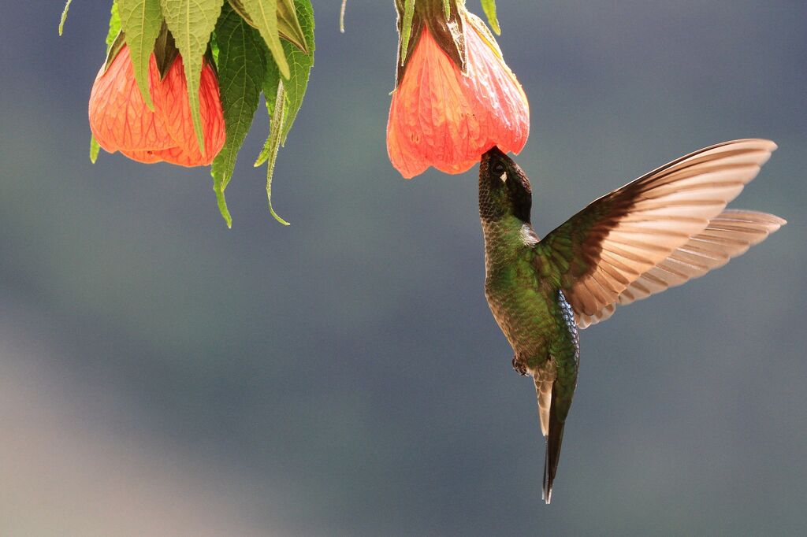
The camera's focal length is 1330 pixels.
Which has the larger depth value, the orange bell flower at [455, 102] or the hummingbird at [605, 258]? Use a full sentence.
Of the two, the orange bell flower at [455, 102] and the hummingbird at [605, 258], the farther is the hummingbird.
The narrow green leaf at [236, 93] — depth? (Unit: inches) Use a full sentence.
Along the camera's viewing axis, the narrow green leaf at [236, 93] is 14.7 inches out.
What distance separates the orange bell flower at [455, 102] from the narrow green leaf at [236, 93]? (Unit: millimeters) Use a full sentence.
The narrow green leaf at [236, 93] lies at a distance from the orange bell flower at [455, 102] of about 62 millimeters.
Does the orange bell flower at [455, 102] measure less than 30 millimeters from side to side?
No
